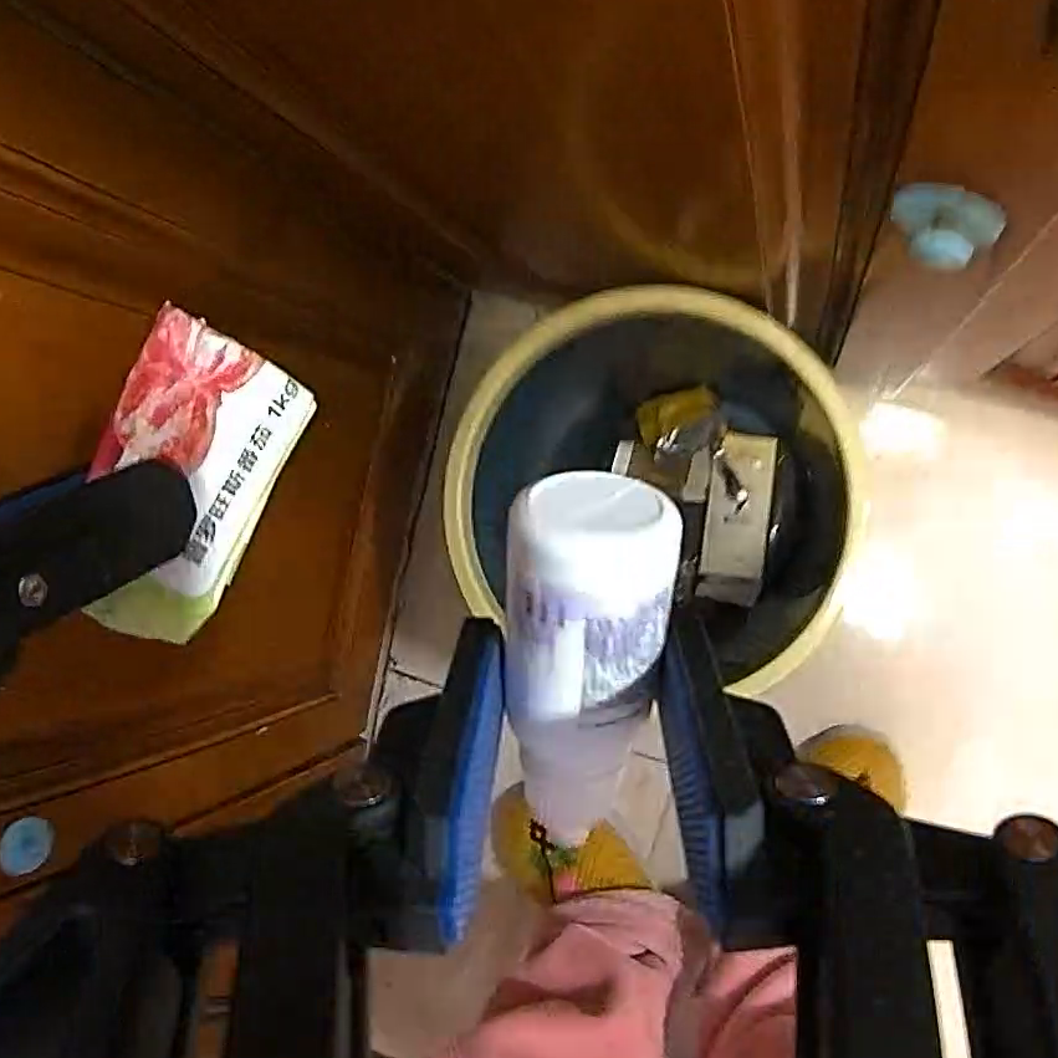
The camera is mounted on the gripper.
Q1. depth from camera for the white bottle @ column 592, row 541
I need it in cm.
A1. About 9.8 cm.

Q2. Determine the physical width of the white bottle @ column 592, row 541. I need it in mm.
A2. It's about 22 mm across.

